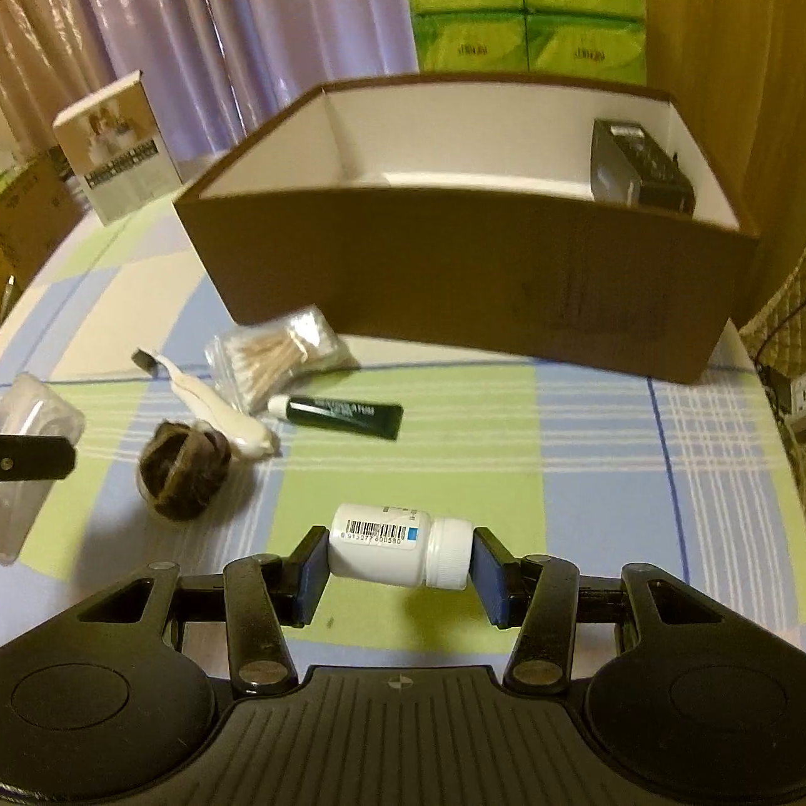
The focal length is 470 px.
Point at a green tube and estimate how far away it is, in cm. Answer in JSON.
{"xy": [344, 415], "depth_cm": 27.4}
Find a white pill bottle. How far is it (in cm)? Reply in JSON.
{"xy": [397, 544], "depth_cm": 13.1}
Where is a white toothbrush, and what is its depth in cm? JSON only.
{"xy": [207, 405], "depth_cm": 28.9}
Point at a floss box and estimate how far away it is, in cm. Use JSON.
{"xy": [34, 412], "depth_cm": 16.3}
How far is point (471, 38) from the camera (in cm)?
38.0
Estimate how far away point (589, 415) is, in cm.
25.8
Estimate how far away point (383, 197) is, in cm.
21.3
